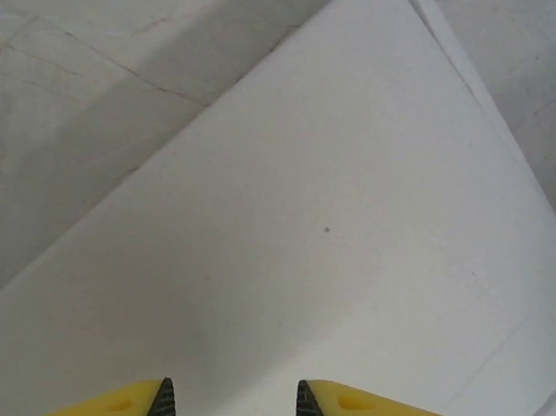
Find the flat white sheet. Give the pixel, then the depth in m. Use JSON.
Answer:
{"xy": [333, 240], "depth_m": 0.136}

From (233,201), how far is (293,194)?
0.018m

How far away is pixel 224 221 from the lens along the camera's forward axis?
0.122 m

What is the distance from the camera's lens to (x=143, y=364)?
116mm

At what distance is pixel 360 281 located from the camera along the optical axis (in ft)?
0.461

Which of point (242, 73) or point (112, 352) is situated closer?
point (112, 352)

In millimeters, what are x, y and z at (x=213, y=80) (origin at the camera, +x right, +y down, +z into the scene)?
(-19, -37, 136)

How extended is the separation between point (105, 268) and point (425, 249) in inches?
3.85

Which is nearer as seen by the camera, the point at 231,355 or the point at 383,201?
the point at 231,355

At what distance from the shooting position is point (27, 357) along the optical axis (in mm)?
116

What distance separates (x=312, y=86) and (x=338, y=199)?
33 mm

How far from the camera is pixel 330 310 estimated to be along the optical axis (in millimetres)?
136

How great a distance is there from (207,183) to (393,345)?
0.253 feet

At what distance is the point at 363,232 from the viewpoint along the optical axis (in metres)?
0.141

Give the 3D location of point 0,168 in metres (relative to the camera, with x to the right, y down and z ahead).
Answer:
(-0.072, -0.011, 0.116)

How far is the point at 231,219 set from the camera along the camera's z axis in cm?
12.3

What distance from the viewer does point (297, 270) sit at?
13.1cm
